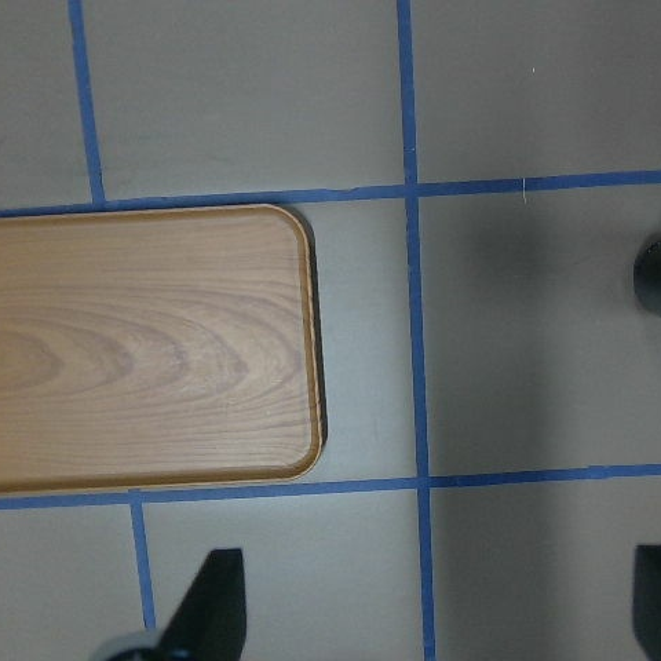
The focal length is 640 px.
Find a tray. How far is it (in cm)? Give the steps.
Position in the image: (138, 347)
Edges: (121, 212), (135, 484)
Size in pixels = √((135 - 121)² + (484 - 212)²) = 272 px
Physical size ≈ 22.4 cm
Distance from the camera = focal length × physical size / size in pixels = 640 × 22.4 / 272 = 52.7 cm
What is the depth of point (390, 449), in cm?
53.1
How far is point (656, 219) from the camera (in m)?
0.500
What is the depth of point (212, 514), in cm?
53.9
